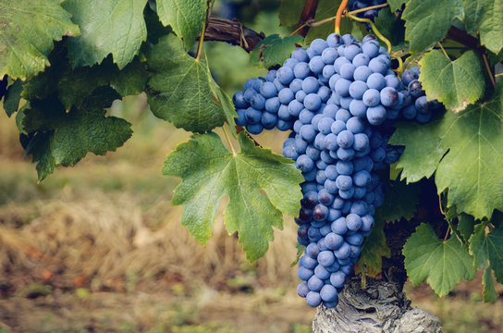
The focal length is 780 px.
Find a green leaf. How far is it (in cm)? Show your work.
Position in the image: (235, 184)
Edge pixels: (165, 162), (296, 214)
Size in the image = √((296 − 165)² + (214 − 162)²) = 141 px
Actual size ≈ 11.6 cm
Distance from the camera = focal length × actual size ÷ size in the image = 780 × 11.6 ÷ 141 = 64.2 cm
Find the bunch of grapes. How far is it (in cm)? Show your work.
Position in the image: (331, 146)
Edge pixels: (331, 305), (333, 33)
Size in the image = √((333 − 331)² + (305 − 33)²) = 272 px
Actual size ≈ 22.4 cm
Distance from the camera = focal length × actual size ÷ size in the image = 780 × 22.4 ÷ 272 = 64.2 cm
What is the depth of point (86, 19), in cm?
62.7
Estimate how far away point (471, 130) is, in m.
0.63
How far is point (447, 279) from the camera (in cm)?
66.6
